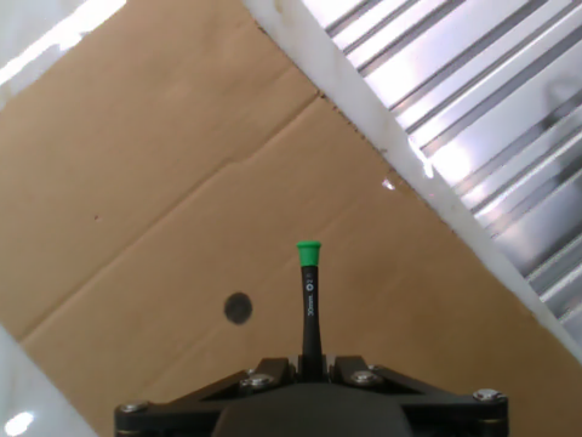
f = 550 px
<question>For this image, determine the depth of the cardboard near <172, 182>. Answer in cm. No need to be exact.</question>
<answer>41cm</answer>
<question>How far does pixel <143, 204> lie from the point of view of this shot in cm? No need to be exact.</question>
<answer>41cm</answer>
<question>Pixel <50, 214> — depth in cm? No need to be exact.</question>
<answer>41cm</answer>
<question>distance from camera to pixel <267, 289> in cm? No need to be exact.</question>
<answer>40cm</answer>
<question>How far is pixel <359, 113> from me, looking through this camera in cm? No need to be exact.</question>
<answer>42cm</answer>
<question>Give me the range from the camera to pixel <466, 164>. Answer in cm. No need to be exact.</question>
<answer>41cm</answer>
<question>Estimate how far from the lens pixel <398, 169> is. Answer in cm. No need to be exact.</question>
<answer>41cm</answer>
